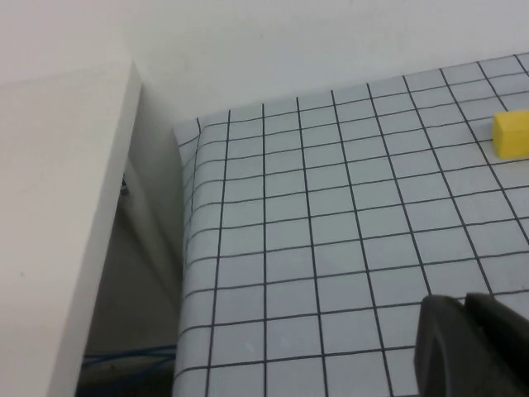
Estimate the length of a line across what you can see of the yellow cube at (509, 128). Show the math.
Physical size ≈ 5.2 cm
Edge pixels: (509, 111), (509, 159)
Apparent size = 159 − 111 = 48 px
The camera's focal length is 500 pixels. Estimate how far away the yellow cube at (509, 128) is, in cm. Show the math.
Distance from the camera = focal length × physical size / apparent size = 500 × 5.2 / 48 = 54.2 cm
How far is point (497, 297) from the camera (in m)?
0.436
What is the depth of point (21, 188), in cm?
51.2
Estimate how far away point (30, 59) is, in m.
0.675
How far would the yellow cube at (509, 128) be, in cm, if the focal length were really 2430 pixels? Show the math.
Distance from the camera = focal length × physical size / apparent size = 2430 × 5.2 / 48 = 263.2 cm
